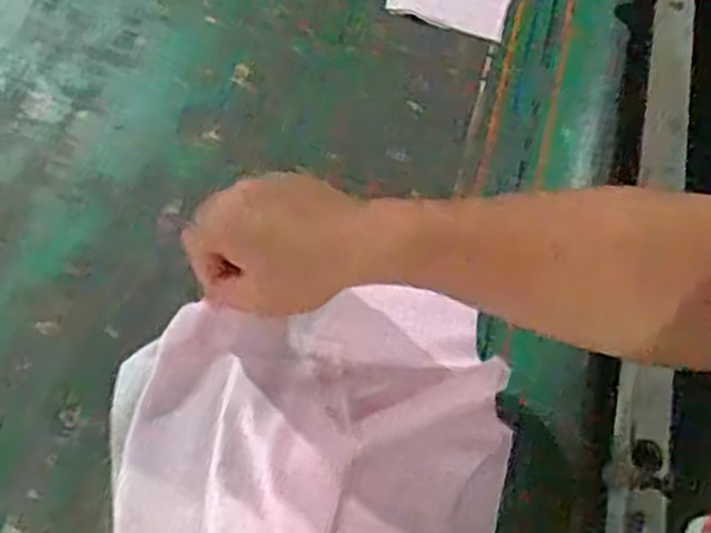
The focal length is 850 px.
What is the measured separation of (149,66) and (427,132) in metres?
0.255

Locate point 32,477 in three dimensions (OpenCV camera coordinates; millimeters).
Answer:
(-201, 126, 575)

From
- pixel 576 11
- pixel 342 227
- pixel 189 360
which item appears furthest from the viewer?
pixel 576 11

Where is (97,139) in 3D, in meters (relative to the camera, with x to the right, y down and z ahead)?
(-0.212, -0.108, 0.707)

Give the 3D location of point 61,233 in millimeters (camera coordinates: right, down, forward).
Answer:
(-223, -30, 669)

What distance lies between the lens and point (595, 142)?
2.384 ft

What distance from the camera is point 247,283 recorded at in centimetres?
55.3

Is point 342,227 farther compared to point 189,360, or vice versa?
point 189,360

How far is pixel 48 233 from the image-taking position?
670mm

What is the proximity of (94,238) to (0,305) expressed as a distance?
0.078 m

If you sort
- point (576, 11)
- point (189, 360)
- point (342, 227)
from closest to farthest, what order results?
point (342, 227), point (189, 360), point (576, 11)

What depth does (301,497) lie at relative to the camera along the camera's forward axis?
55.8cm

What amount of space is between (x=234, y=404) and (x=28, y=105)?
33.1 cm

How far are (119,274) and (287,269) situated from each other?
169 millimetres

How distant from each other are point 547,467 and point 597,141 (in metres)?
0.295

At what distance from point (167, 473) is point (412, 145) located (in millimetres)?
315

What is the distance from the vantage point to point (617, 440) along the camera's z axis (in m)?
0.578

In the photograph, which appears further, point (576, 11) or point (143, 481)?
point (576, 11)

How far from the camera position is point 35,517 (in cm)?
56.5

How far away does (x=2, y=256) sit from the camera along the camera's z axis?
2.161 ft

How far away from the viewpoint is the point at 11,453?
582mm

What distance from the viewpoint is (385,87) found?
2.365 ft
